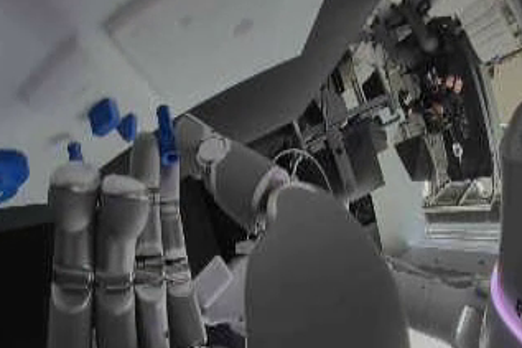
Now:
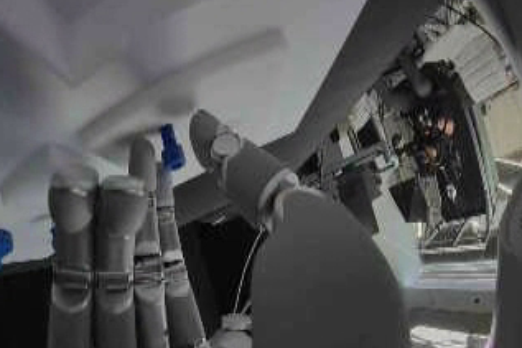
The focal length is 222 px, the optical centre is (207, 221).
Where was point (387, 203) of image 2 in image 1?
[393, 159]
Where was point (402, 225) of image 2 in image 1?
[408, 183]
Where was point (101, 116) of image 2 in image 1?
[127, 7]
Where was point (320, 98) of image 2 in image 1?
[322, 19]
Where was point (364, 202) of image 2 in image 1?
[370, 153]
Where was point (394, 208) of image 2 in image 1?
[400, 165]
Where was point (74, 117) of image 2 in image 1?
[104, 7]
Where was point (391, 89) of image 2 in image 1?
[396, 44]
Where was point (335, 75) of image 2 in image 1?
out of view
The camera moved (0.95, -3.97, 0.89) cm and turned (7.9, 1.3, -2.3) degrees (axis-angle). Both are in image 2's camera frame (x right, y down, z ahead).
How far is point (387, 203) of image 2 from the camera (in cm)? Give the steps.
In image 1: (393, 159)
Lens distortion: too large to triangulate
Depth ≈ 280.9 cm
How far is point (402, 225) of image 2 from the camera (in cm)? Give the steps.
In image 1: (408, 183)
Lens distortion: too large to triangulate
Depth ≈ 274.8 cm
